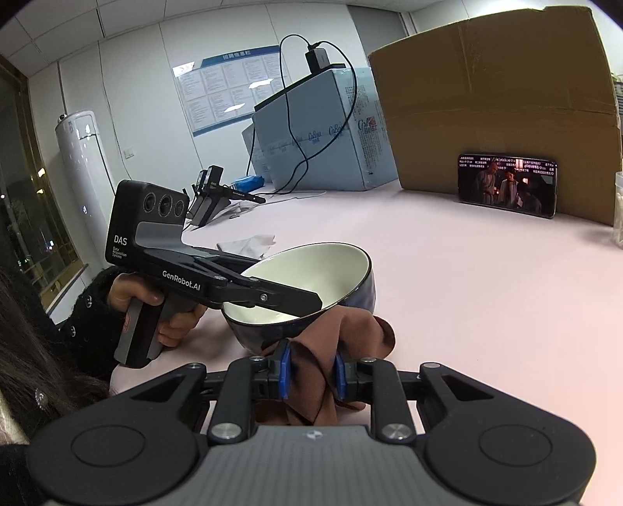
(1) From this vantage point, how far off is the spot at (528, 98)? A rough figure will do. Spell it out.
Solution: two hundred fifty-four millimetres
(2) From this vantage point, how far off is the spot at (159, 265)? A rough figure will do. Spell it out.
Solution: one hundred ninety-four millimetres
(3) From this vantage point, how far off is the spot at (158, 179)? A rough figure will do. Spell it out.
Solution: two thousand two hundred sixty-one millimetres
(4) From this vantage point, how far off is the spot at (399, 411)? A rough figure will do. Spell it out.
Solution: sixty-four millimetres
